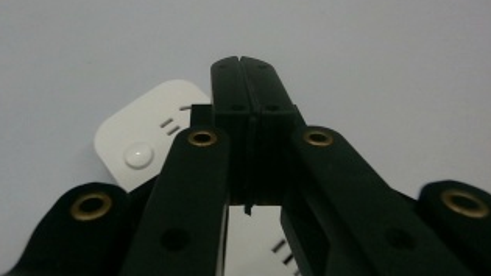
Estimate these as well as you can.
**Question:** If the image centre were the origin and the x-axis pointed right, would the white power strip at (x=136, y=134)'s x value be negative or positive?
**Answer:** negative

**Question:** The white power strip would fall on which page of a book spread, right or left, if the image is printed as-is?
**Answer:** left

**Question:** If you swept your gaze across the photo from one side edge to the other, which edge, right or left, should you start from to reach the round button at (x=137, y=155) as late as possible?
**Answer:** right

